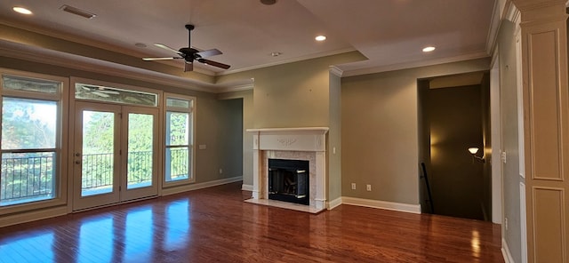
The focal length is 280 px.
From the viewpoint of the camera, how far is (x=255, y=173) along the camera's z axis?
19.3ft

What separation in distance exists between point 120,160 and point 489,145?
6949 mm

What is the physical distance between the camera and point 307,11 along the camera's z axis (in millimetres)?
3457

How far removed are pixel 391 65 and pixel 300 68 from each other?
165 centimetres

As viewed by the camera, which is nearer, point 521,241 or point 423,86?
point 521,241

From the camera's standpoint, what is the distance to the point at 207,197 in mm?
6172

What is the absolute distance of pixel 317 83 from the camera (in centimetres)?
525

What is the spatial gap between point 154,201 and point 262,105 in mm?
2995

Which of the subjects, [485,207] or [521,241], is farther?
[485,207]

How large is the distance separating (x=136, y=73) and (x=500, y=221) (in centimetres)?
691

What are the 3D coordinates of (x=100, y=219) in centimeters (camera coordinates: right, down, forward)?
(-298, 141, 460)

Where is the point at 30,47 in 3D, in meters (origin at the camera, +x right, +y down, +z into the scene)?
(-3.69, -1.22, 4.13)

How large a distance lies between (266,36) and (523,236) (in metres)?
3.77

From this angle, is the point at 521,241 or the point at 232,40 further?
the point at 232,40

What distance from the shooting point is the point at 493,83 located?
433 cm

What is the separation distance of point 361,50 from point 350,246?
2791 mm

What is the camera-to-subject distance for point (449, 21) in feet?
10.9

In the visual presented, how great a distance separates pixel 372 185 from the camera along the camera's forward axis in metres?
5.33

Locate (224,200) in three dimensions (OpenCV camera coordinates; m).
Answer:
(-1.25, 1.43, 5.91)

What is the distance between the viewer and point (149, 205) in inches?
216

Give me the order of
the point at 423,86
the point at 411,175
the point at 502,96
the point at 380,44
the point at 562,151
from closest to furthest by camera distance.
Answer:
1. the point at 562,151
2. the point at 502,96
3. the point at 380,44
4. the point at 411,175
5. the point at 423,86

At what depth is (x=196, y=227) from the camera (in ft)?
13.5

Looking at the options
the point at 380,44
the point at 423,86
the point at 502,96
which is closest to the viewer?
the point at 502,96
